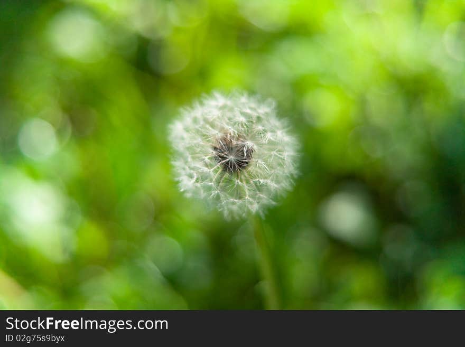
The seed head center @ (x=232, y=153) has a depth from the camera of 23.9 centimeters.
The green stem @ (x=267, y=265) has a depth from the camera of 25.0 centimeters.
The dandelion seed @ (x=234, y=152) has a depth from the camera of 23.9 centimeters.
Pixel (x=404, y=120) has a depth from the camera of 31.4 centimeters.
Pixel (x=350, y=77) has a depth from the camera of 30.7 centimeters.
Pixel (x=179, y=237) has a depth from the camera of 31.8 centimeters.
